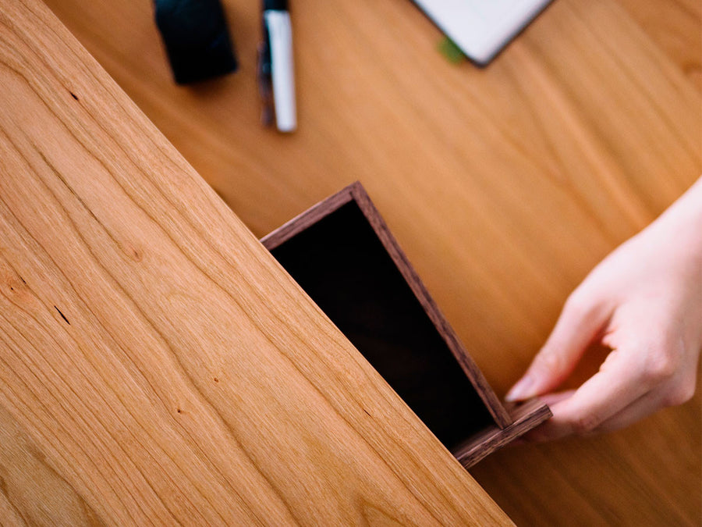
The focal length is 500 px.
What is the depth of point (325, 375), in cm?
16.3
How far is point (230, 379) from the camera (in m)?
0.16
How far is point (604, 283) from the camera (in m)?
0.25
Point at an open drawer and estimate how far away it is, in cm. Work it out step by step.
Location: (397, 323)
Edge pixels: (303, 213), (500, 445)
Size in pixels = sqrt((500 - 303)**2 + (445 - 213)**2) = 304 px
Real size ~ 15.0 cm
Depth = focal length * real size / size in pixels = 500 * 15.0 / 304 = 24.7 cm
